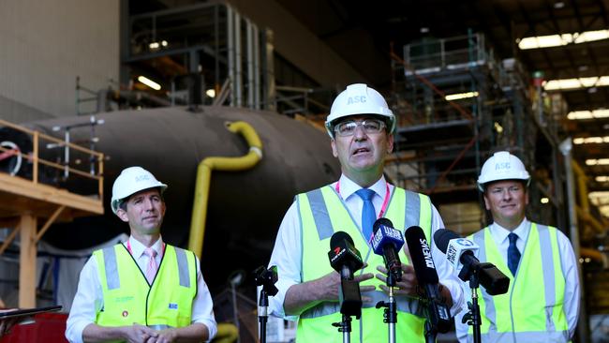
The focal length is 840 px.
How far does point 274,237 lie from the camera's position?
54.9 ft

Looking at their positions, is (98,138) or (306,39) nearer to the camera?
(98,138)

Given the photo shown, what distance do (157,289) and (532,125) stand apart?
21.4 meters

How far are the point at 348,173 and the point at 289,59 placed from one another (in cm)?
3264

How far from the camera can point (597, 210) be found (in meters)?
46.4

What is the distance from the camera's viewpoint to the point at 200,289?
586cm

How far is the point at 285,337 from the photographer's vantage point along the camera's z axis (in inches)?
565

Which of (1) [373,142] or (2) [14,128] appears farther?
(2) [14,128]

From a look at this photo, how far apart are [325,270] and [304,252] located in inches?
6.6

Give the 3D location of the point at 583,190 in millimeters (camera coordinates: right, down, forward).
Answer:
(12176, 839, 36688)

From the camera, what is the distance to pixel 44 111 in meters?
21.9

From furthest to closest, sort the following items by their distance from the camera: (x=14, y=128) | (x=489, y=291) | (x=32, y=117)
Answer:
1. (x=32, y=117)
2. (x=14, y=128)
3. (x=489, y=291)

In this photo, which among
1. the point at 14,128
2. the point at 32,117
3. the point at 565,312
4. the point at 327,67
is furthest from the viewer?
the point at 327,67

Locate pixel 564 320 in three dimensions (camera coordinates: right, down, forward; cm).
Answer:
(185, 107, 599)

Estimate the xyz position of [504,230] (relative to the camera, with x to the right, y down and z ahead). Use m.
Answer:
(1.52, 0.45, 6.39)

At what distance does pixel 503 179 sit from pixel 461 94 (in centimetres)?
1758

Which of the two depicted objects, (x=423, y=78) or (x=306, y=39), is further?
(x=306, y=39)

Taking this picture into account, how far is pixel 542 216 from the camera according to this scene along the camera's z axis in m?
24.6

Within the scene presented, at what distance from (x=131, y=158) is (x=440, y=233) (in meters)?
11.2

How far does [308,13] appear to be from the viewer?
132 ft

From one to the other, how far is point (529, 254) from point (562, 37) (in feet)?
121

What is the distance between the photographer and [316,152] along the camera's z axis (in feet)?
60.8

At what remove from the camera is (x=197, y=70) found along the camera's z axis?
27.1 meters
